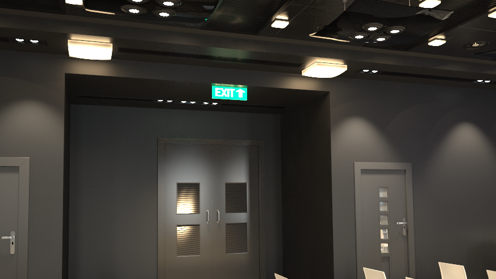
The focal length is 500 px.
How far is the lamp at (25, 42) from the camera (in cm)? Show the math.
Edges: (8, 40), (46, 43)
True size ≈ 45.4 cm
Size in pixels = √((46 - 8)² + (43 - 40)²) = 38 px
Depth = focal length · true size / size in pixels = 500 · 45.4 / 38 = 597.4 cm
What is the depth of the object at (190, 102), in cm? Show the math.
Edges: (179, 102), (201, 103)
True size ≈ 37.6 cm
Size in pixels = √((201 - 179)² + (103 - 102)²) = 22 px
Depth = focal length · true size / size in pixels = 500 · 37.6 / 22 = 854.5 cm
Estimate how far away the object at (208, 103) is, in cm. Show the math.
Edges: (196, 103), (218, 104)
True size ≈ 37.6 cm
Size in pixels = √((218 - 196)² + (104 - 103)²) = 22 px
Depth = focal length · true size / size in pixels = 500 · 37.6 / 22 = 854.5 cm
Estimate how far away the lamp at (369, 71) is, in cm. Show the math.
Edges: (358, 70), (378, 72)
True size ≈ 31.7 cm
Size in pixels = √((378 - 358)² + (72 - 70)²) = 20 px
Depth = focal length · true size / size in pixels = 500 · 31.7 / 20 = 792.5 cm
